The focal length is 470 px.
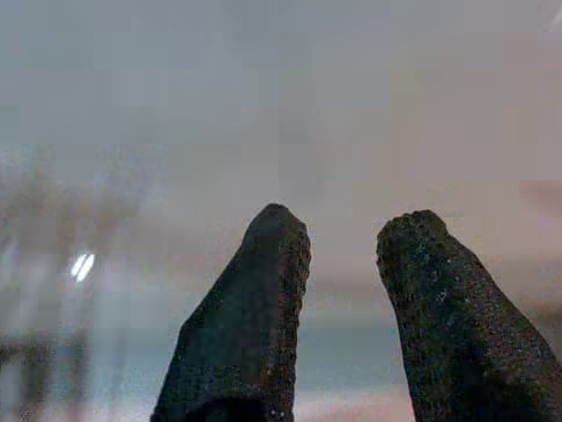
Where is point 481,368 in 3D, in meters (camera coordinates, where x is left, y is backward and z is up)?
(-0.026, -0.059, -0.020)

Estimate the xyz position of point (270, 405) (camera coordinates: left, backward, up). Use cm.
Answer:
(0.1, -6.1, -2.5)

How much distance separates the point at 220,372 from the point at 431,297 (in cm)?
3.5

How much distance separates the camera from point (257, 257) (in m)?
0.079

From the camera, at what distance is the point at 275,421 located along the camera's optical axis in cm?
6.3

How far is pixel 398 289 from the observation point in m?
0.091

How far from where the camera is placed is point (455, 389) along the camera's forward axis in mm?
64

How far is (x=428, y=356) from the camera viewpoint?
7.2 centimetres

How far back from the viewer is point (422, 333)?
0.076 metres

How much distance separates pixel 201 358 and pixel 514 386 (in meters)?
0.040

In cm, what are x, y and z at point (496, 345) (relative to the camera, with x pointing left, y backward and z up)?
(-2.9, -6.0, -1.8)

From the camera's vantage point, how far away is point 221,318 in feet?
0.223

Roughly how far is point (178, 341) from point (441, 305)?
0.130 feet

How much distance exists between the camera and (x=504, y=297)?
0.068m

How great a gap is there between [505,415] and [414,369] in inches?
0.95

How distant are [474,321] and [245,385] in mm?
32

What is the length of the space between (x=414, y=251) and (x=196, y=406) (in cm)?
4.5

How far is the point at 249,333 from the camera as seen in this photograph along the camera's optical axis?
0.065 metres
